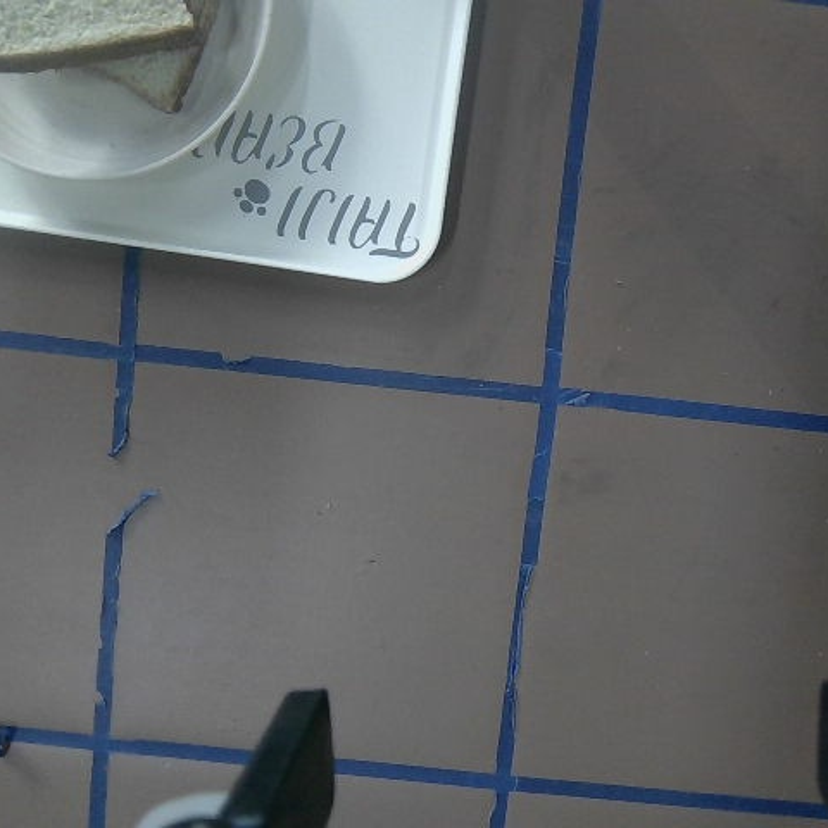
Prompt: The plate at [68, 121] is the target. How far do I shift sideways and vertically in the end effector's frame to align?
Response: The alignment correction needed for the plate at [68, 121] in the tool frame is 261 mm to the left and 189 mm up.

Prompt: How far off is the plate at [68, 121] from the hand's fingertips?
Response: 446 mm.

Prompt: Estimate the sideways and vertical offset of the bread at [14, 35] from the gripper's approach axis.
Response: Move 256 mm to the left and 217 mm up.

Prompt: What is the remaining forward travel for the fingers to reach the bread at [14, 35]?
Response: 255 mm forward.

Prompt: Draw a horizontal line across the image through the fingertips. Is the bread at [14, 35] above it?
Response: Yes.

